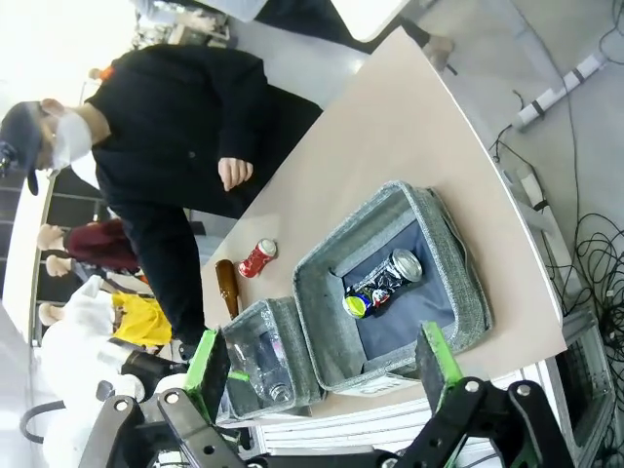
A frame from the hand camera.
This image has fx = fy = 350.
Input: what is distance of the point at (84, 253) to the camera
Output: about 1899mm
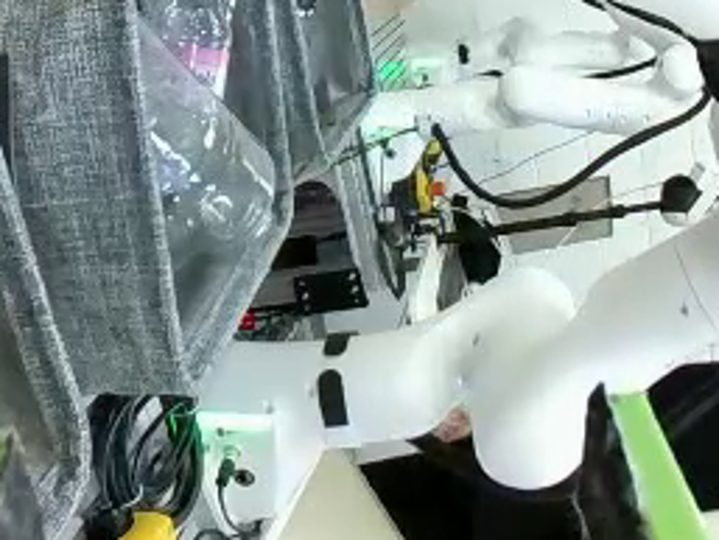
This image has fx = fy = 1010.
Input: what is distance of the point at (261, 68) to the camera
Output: about 677mm
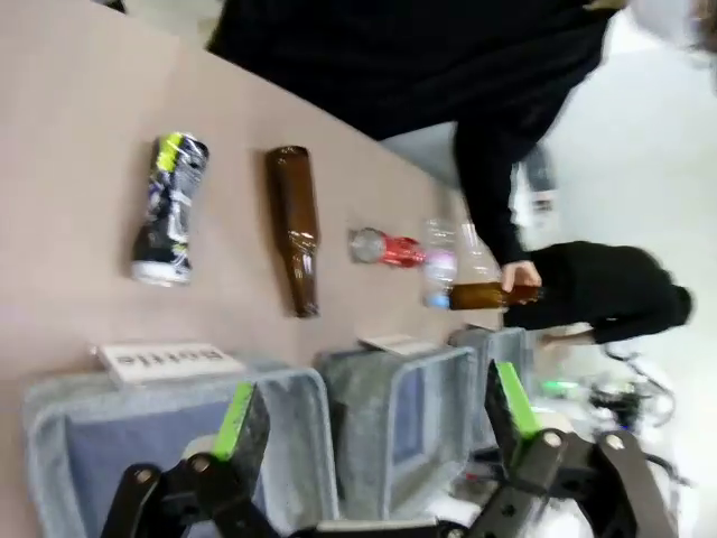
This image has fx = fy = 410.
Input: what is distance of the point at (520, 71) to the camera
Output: about 511mm
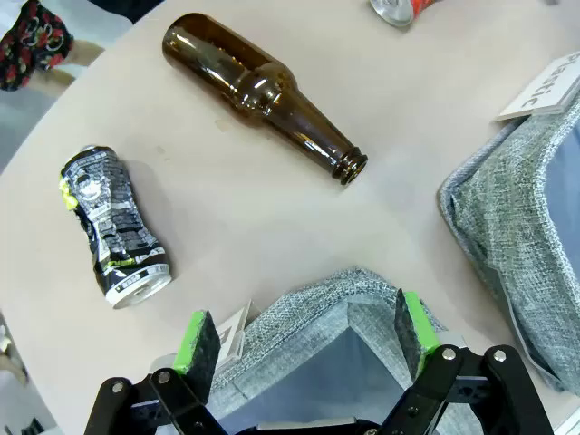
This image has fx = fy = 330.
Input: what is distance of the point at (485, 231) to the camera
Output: about 177mm
